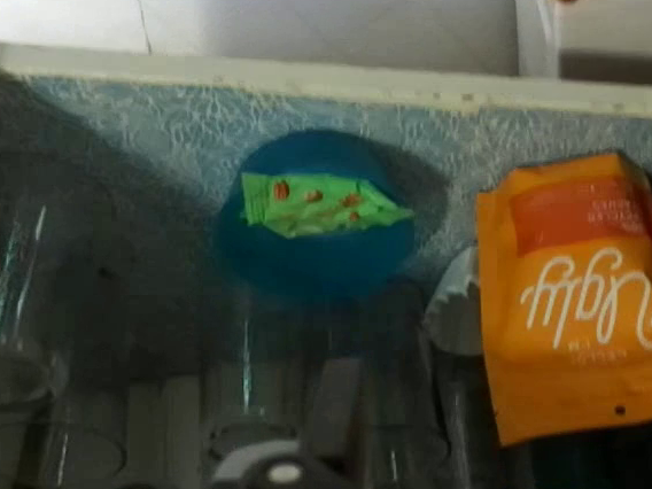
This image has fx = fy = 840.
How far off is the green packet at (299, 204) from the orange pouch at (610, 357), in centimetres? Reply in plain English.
The green packet at (299, 204) lies at a distance from the orange pouch at (610, 357) of about 19.5 centimetres.

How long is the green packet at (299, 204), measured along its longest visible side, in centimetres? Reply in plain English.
Physically, the green packet at (299, 204) is about 9.2 centimetres in length.

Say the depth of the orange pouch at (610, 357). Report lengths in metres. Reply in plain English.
The orange pouch at (610, 357) sits 0.474 metres from the camera.

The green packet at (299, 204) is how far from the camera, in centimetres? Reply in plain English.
The camera sees the green packet at (299, 204) at a depth of 47.2 centimetres.

